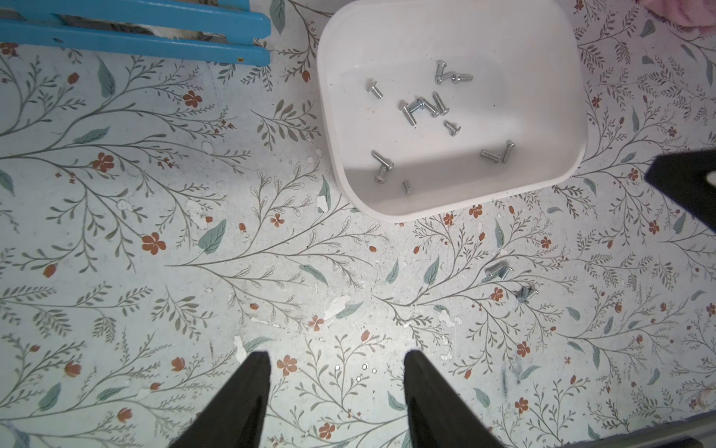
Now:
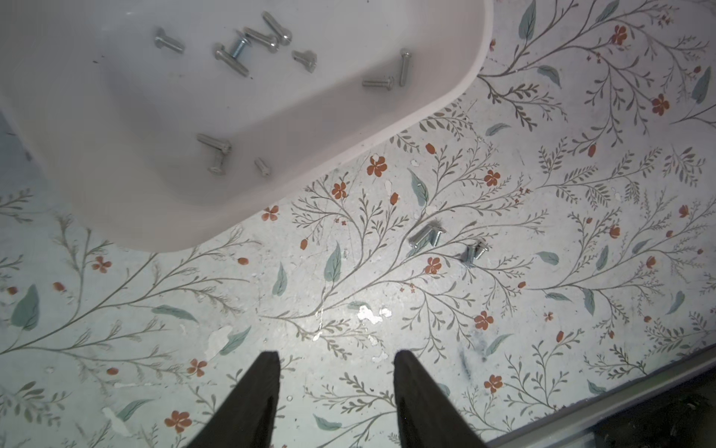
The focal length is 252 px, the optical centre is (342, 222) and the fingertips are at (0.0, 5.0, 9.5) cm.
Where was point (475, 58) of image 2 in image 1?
[573, 165]
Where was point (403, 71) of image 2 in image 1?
[506, 153]
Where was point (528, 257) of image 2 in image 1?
[560, 308]
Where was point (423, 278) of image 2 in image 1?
[489, 302]
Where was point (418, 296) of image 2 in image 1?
[483, 315]
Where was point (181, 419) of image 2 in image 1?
[289, 364]
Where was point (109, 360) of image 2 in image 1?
[255, 296]
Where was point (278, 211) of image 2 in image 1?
[406, 220]
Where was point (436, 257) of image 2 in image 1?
[500, 288]
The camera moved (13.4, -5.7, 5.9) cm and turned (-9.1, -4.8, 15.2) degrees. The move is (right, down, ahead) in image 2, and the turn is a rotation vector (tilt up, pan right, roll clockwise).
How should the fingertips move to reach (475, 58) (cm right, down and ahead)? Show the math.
Same point in image 1: (573, 165)
Lens distortion: small
Without the rotation = (573, 165) rotated by (9.1, 4.8, -15.2) degrees = (602, 41)
Shift in x = 602 − 475 = 127 px
Pixels from centre = 602 − 342 = 260 px
Depth = (focal length × move right − pixels from centre × move ahead) ÷ shift = (252 × 13.4 − 260 × 5.9) ÷ 127 = (3376.8 − 1534) ÷ 127 = 1842.8 ÷ 127 = 14.5 cm
Right of the camera ≈ 7.7 cm
Down from the camera ≈ -8.9 cm
Offset = (right, down, depth) − fingertips = (7.7, -8.9, 14.5) − (0.0, 5.0, 9.5) = (7.7, -13.9, 5.0) cm
Between the fingers? no
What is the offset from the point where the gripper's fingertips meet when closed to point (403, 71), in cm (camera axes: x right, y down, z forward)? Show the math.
Same point in image 1: (506, 153)
Lens distortion: small
Without the rotation = (506, 153) rotated by (9.1, 4.8, -15.2) degrees = (518, 52)
Shift in x = 518 − 403 = 115 px
Pixels from centre = 518 − 342 = 176 px
Depth = (focal length × move right − pixels from centre × move ahead) ÷ shift = (252 × 13.4 − 176 × 5.9) ÷ 115 = (3376.8 − 1038.4) ÷ 115 = 2338.4 ÷ 115 = 20.3 cm
Right of the camera ≈ 4.9 cm
Down from the camera ≈ -11.5 cm
Offset = (right, down, depth) − fingertips = (4.9, -11.5, 20.3) − (0.0, 5.0, 9.5) = (4.9, -16.5, 10.8) cm
Between the fingers? no
